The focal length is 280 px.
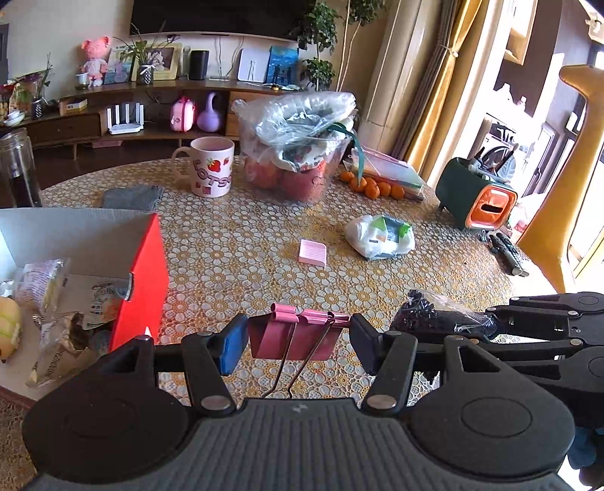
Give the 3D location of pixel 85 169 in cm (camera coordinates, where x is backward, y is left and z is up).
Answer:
(-132.6, 131.3, 50.7)

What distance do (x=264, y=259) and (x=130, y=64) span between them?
6.131 ft

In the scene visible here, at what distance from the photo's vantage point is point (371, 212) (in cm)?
56.9

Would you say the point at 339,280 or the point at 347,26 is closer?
the point at 339,280

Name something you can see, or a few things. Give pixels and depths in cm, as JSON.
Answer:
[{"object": "red box", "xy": [145, 279], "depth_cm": 23.2}, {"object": "black remote", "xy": [507, 253], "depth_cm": 55.3}, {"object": "mug", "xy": [210, 166], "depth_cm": 45.0}, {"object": "white packet", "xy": [379, 236], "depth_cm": 44.5}]

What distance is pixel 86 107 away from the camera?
1266mm

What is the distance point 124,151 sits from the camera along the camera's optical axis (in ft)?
5.062

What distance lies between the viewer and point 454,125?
1.458 m

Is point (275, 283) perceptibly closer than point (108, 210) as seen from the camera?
No

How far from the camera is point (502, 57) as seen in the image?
1.102m

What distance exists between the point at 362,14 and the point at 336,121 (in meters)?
1.453

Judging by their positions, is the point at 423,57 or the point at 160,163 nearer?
the point at 160,163

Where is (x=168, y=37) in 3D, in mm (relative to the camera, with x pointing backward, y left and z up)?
(-1294, 844, 1387)

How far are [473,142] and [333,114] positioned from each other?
161.2cm

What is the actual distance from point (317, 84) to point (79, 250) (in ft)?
5.782

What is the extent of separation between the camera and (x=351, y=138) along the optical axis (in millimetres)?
502

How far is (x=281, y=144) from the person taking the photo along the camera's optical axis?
1.520 feet

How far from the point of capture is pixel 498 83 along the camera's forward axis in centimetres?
145.4
